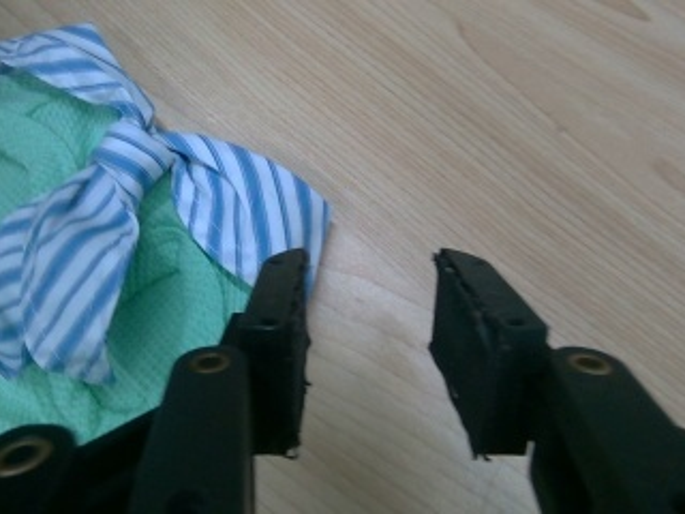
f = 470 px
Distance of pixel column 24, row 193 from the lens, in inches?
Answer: 6.3 inches or so.
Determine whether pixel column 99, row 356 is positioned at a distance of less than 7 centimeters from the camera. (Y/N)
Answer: N
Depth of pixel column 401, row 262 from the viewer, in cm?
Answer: Roughly 16.0 centimeters.
